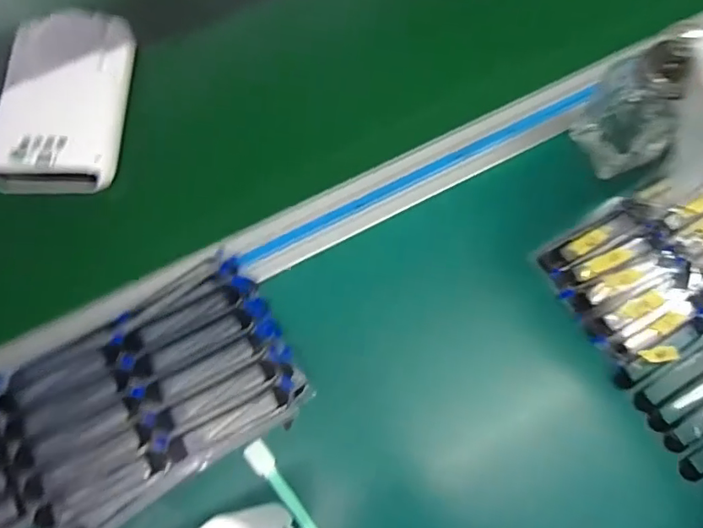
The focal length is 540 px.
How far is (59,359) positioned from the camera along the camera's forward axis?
1.148 ft

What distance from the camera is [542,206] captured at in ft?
1.486

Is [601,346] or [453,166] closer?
[601,346]

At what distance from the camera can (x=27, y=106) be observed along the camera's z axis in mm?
438

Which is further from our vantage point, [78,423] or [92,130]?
[92,130]

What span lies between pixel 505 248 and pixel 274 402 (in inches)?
9.72

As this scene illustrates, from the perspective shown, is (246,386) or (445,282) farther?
(445,282)

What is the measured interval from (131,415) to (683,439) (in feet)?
1.190

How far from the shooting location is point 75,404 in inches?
13.07

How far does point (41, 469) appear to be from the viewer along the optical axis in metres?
0.321

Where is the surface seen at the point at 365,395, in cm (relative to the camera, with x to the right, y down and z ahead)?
(1.3, 11.8, 47.3)

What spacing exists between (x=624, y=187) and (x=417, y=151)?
0.166m

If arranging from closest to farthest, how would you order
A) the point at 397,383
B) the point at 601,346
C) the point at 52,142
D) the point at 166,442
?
the point at 166,442 → the point at 601,346 → the point at 52,142 → the point at 397,383

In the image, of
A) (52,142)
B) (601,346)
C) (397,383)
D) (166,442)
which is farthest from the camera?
(397,383)

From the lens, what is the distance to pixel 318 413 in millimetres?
462

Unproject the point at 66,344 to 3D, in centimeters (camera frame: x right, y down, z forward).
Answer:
(-19.0, 5.4, 35.9)

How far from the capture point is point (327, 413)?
46.4cm

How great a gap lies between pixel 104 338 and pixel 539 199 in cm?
35.1

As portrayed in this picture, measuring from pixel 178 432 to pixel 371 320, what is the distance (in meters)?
0.204

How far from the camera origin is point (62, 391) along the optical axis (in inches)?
13.19

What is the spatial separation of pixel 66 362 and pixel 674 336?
1.361ft

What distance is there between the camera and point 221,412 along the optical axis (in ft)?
1.091

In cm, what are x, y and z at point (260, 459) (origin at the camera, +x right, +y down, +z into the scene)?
(-6.1, 13.0, 35.2)
